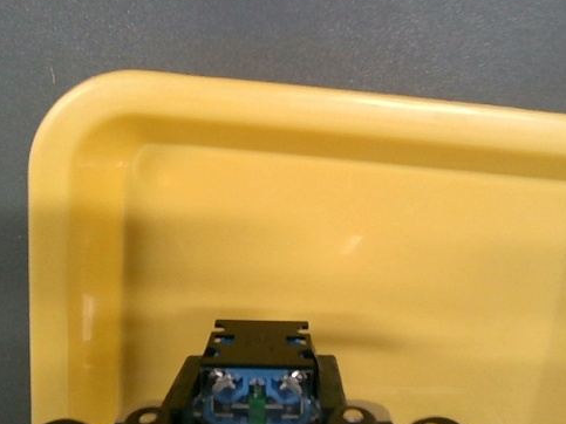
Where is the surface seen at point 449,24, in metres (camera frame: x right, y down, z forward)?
(0.067, -0.075, 0.183)

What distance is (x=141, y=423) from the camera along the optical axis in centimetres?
11.3

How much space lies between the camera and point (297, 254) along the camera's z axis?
0.628 feet

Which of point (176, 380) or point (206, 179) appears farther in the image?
point (206, 179)

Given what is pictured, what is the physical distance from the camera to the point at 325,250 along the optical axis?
7.54 inches

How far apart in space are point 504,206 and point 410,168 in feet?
0.145

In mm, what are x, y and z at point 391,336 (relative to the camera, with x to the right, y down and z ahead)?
(48, 55, 198)

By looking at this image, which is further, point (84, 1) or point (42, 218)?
point (84, 1)

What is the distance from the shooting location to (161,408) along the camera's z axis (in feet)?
0.395

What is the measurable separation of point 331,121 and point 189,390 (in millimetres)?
99

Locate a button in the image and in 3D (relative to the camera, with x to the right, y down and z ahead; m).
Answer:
(254,415), at (-0.008, 0.058, 0.126)

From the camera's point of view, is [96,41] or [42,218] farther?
[96,41]

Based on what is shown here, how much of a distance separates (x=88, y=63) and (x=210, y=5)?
0.054 metres

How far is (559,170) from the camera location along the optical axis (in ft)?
0.589

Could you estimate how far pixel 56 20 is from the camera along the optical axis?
0.592ft

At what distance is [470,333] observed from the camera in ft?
0.652

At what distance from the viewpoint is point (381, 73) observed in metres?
0.185

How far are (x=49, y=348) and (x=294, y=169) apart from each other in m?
0.116
